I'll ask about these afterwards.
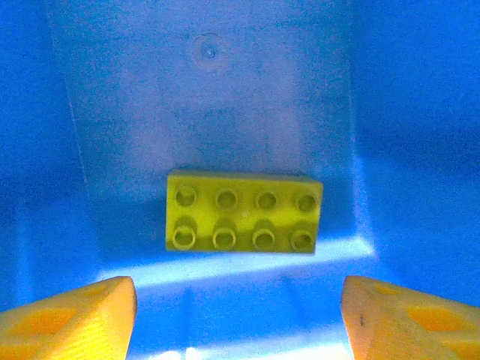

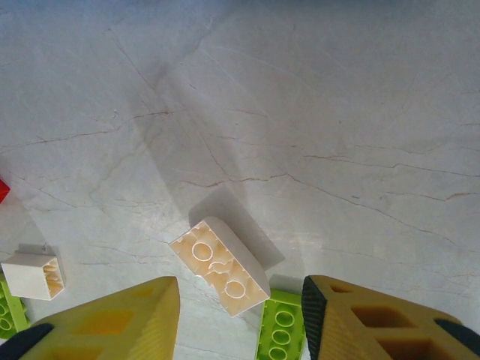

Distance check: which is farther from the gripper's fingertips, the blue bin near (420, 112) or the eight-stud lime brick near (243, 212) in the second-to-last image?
The blue bin

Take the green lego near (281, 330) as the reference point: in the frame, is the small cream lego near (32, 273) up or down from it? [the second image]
Up

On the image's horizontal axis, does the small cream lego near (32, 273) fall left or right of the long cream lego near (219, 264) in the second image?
Left

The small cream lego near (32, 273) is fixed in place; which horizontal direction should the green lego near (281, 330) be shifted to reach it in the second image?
Left

